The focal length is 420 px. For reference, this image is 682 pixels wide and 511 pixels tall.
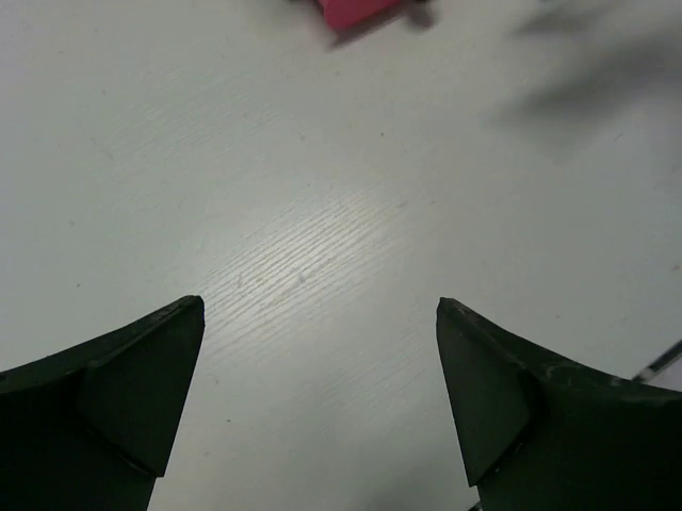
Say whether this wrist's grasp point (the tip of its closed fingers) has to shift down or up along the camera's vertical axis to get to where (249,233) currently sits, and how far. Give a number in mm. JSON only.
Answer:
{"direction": "up", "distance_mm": 37}

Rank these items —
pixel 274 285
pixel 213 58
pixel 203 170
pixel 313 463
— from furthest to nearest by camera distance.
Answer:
pixel 213 58
pixel 203 170
pixel 274 285
pixel 313 463

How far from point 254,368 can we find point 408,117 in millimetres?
244

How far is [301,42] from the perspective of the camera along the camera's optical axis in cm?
37.8

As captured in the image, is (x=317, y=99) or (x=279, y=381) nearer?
(x=279, y=381)

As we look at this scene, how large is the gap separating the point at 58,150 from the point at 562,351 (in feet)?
1.434

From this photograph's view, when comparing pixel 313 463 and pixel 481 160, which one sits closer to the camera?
pixel 313 463

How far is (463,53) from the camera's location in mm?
377

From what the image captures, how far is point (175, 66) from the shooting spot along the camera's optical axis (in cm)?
36.9

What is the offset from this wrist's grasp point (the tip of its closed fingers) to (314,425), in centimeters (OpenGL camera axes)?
(-0.8, -10.2, -15.0)

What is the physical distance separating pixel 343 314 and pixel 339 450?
0.097m

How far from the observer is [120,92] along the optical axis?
362 mm

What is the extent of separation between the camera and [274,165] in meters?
0.348

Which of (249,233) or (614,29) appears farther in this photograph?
(614,29)

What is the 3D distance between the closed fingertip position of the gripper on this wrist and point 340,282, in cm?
17.6

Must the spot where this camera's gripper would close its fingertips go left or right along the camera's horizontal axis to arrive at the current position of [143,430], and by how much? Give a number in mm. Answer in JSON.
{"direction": "left", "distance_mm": 43}

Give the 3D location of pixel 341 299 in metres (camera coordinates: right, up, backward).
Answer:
(0.007, -0.031, -0.322)

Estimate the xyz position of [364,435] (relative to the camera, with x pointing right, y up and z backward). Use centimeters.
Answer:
(2.3, -12.6, -29.8)

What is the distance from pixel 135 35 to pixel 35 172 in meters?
0.152

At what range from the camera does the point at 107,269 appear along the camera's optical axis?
0.324 meters

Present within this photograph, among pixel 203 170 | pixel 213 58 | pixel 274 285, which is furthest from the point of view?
pixel 213 58

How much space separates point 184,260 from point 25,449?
272 mm

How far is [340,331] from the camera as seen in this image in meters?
0.316

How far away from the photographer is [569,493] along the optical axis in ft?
0.225

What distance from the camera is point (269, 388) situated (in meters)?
0.305

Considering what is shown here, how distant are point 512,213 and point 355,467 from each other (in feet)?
0.758

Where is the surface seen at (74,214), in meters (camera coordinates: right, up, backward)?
(-0.209, 0.036, -0.335)
